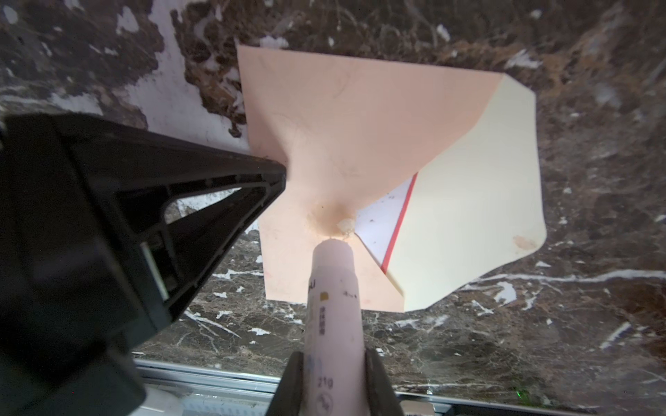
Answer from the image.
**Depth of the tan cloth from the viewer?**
I can't find the tan cloth in this picture.

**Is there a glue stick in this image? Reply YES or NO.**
YES

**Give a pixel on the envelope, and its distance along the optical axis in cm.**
342,126, 11.4 cm

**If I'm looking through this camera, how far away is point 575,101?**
Close to 10.5 cm.

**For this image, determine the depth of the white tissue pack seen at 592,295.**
This image doesn't seem to have a white tissue pack in it.

